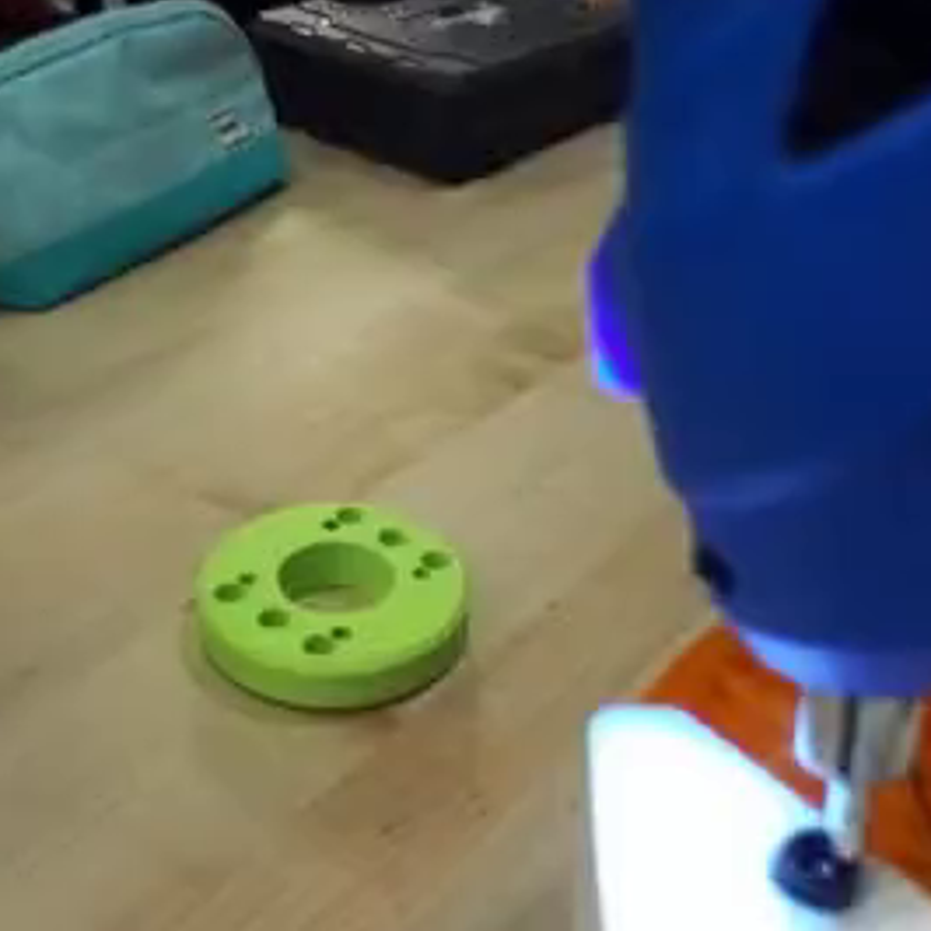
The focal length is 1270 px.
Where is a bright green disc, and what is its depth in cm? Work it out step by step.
Location: (330, 600)
Opposite edges: (194, 609), (467, 609)
Apparent span = 467 − 194 = 273 px
Actual span ≈ 8.6 cm
Distance = focal length × actual span / apparent span = 1270 × 8.6 / 273 = 40.0 cm
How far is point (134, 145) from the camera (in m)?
0.61
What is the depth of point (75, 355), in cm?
55.4
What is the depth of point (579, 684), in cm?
41.9
